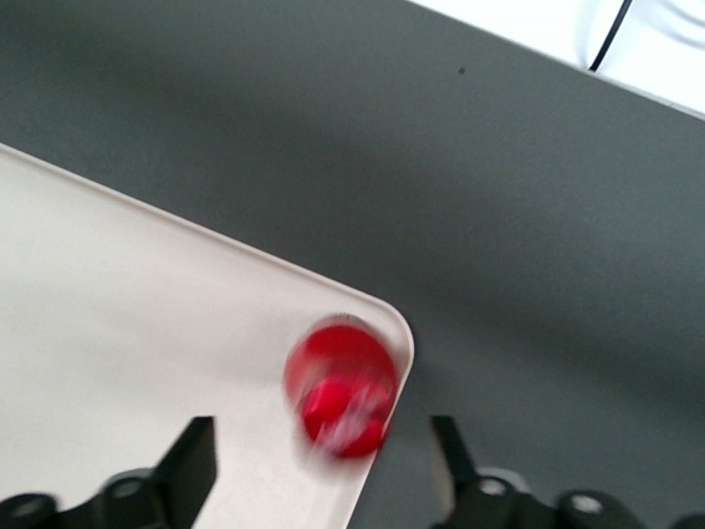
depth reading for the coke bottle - 0.170 m
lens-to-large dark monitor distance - no large dark monitor in this image
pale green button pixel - can't see any pale green button
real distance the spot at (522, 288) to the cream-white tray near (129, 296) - 0.266 m
